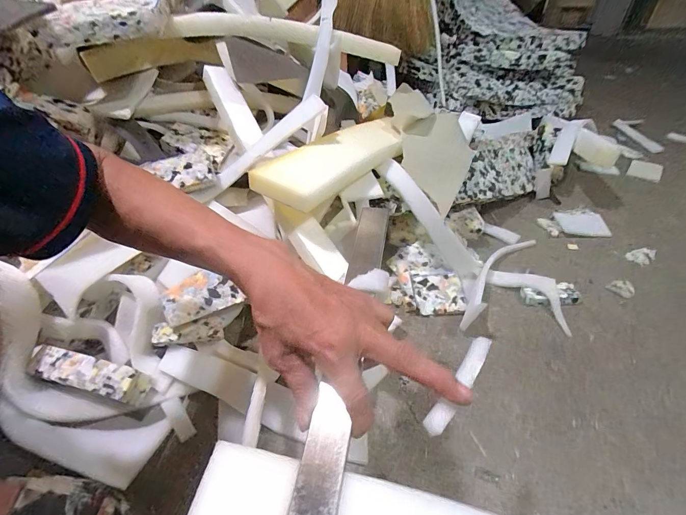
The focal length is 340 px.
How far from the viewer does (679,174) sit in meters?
1.089

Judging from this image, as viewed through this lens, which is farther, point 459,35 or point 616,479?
point 459,35

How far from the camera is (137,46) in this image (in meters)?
0.661

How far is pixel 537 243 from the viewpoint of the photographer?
80.1 centimetres

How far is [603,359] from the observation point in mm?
571

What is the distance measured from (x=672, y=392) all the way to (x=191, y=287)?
76.0 centimetres

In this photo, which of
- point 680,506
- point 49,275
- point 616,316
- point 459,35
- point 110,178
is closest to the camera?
point 110,178

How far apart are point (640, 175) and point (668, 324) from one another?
712 millimetres

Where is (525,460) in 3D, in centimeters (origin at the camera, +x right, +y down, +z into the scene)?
(25.0, 27.7, 46.2)

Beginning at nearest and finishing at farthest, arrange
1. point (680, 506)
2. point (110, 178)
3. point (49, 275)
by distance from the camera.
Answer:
point (110, 178)
point (680, 506)
point (49, 275)

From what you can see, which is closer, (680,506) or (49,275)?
(680,506)

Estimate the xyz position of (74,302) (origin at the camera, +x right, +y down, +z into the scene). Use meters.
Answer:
(-0.405, 0.067, 0.510)

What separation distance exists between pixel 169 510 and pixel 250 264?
0.369m

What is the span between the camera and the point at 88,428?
1.555ft

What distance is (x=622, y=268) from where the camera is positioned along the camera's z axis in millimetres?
736

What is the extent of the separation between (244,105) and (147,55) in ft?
0.726

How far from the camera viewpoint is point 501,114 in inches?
46.07

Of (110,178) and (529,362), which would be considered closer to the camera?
(110,178)

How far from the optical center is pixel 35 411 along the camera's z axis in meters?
0.468

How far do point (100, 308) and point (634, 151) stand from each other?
169.2 centimetres

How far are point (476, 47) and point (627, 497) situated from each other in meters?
1.266

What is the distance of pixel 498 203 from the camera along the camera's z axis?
2.853 feet

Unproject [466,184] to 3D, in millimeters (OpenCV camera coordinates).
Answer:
(266, -156, 727)
